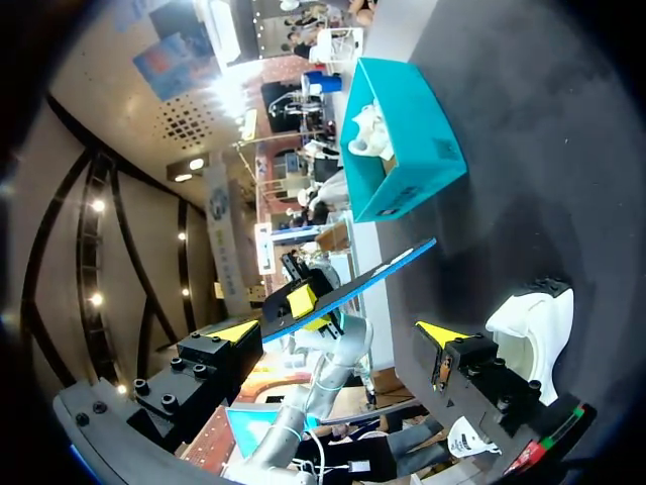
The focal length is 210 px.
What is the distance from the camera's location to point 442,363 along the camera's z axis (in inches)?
2.87

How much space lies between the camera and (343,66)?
3.10 meters

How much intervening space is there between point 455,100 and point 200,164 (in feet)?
24.04

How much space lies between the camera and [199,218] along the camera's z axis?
6.00 meters

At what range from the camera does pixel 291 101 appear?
4.98 m

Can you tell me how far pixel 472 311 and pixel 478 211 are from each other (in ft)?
0.62

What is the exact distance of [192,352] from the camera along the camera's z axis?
6.1 cm

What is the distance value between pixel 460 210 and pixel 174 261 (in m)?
6.72

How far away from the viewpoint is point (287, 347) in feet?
4.36

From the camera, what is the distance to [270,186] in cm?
625.9

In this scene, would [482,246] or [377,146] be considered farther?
[377,146]

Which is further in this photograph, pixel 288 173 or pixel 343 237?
pixel 288 173

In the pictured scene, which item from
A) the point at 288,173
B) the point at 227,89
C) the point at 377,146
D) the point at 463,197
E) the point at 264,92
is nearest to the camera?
the point at 463,197

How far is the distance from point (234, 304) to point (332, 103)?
669.5 centimetres

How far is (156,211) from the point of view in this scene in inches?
169.50

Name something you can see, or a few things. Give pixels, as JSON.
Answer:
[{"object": "insole", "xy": [353, 284]}]

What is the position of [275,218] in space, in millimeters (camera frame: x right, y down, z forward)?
(-1955, -927, 6396)

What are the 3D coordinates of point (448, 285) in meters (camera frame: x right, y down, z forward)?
(0.243, 0.081, 0.416)
